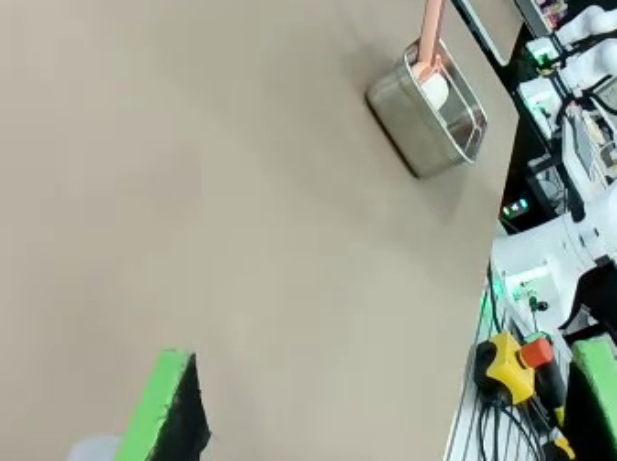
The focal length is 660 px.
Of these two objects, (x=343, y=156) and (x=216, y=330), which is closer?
(x=216, y=330)

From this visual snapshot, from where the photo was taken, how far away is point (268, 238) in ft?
1.34

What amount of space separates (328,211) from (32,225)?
24.5cm

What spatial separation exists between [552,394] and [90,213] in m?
0.91

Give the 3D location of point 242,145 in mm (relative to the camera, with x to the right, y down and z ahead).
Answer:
(-43, -55, 427)

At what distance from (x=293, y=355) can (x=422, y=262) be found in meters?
0.22

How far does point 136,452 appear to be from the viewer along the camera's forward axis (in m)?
0.11

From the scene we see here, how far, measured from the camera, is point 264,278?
1.272 feet

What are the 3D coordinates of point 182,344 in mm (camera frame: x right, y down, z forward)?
(-61, 55, 315)

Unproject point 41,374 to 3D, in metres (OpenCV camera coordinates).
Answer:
(-0.107, 0.058, 0.247)

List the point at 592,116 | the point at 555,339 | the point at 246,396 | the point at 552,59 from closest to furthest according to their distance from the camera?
the point at 246,396, the point at 555,339, the point at 552,59, the point at 592,116

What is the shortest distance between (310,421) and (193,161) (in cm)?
16.2

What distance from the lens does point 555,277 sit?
1.09m

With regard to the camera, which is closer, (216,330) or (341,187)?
(216,330)

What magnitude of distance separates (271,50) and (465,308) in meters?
0.29

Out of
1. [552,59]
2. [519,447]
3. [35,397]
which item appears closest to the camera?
[35,397]

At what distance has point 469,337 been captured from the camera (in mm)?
577

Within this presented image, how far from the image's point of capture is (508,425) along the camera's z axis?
912 millimetres

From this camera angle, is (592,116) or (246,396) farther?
(592,116)

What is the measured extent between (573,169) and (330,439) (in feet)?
6.41

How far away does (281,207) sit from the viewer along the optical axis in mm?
433

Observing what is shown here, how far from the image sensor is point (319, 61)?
579 millimetres

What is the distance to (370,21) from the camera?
73.9 centimetres
